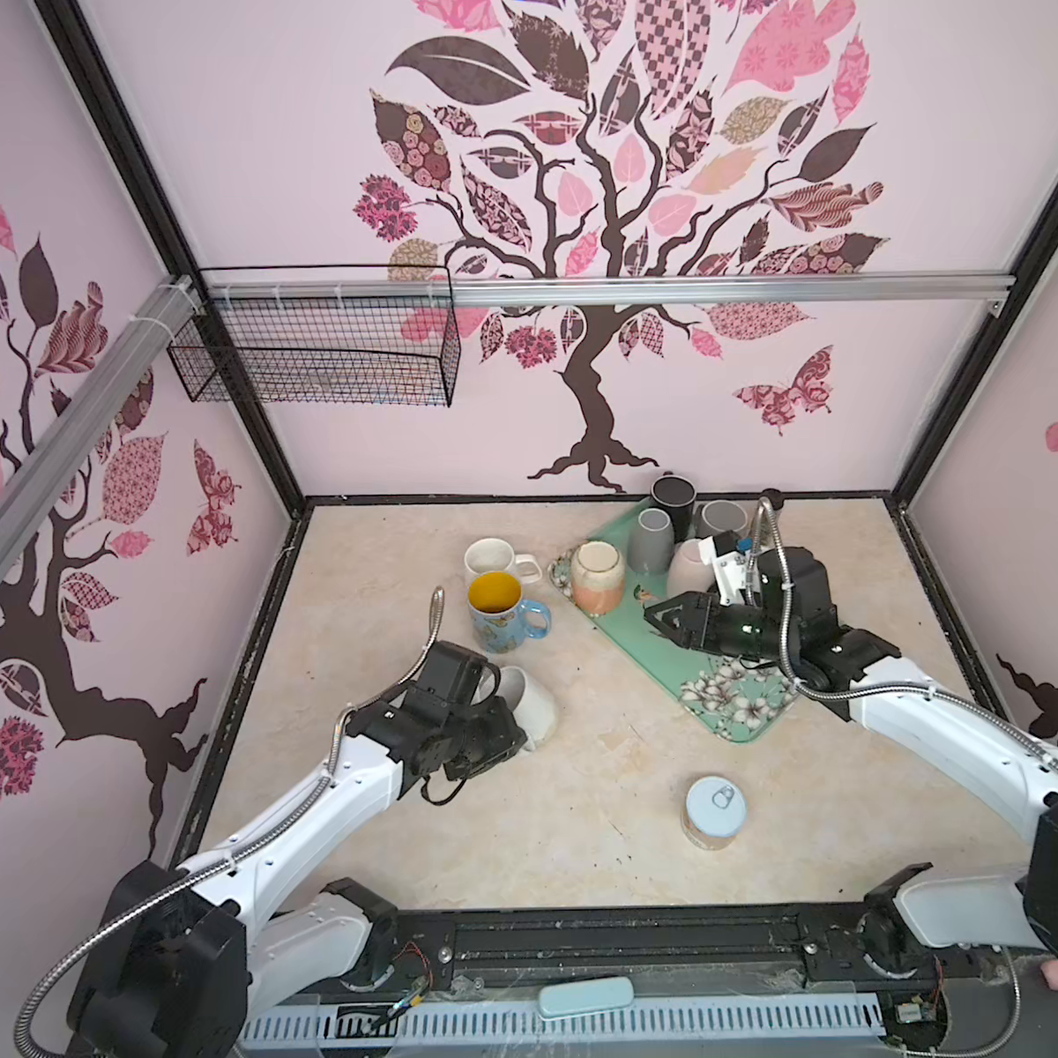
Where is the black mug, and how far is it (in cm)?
(674, 492), 111.1 cm
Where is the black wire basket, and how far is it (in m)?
(301, 324), 0.949 m
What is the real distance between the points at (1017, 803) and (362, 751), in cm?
51.7
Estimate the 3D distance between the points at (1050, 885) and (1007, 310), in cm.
85.2
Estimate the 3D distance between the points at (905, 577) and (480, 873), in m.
0.843
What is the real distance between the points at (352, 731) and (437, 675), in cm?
10.4
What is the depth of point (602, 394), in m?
1.122
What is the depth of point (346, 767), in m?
0.542
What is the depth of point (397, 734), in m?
0.587
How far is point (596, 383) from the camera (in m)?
1.107
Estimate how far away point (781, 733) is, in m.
0.932
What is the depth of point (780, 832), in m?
0.847
